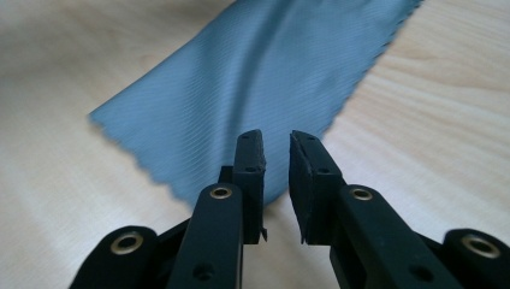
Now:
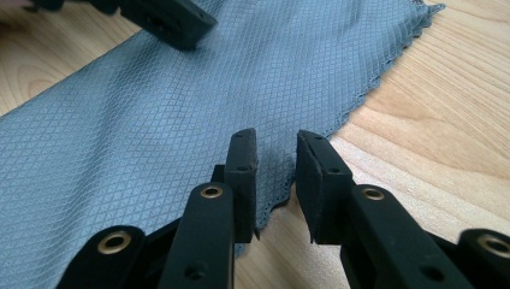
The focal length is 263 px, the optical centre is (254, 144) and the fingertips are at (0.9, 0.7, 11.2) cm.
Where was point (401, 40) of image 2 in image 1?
[406, 8]
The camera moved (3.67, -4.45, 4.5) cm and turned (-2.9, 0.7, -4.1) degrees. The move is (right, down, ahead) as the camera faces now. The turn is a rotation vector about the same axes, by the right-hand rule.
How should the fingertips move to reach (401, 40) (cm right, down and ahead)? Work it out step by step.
Same point in image 1: (406, 8)
Lens distortion: small
With the camera's turn undone = (406, 8) rotated by (2.9, -0.7, 4.1) degrees = (416, 3)
Disparity in y = 3 - 40 = -37 px
Pixels from centre = 3 - 144 = -141 px
Depth = (focal length × move down - pixels from centre × move ahead) / disparity = (263 × (-4.45) - (-141) × 4.5) / (-37) = (-1170.35 - (-634.5)) / (-37) = -535.85 / (-37) = 14.5 cm
Right of the camera = (x - centre x) × depth / focal length = (401 - 254) × 14.5 / 263 = 8.1 cm
Down from the camera = (y - centre y) × depth / focal length = (40 - 144) × 14.5 / 263 = -5.7 cm
From the fingertips = (right, down, depth) - fingertips = (8.1, -5.7, 14.5) - (0.9, 0.7, 11.2) = (7.2, -6.4, 3.3) cm
Would closing now pinch that exact spot? no
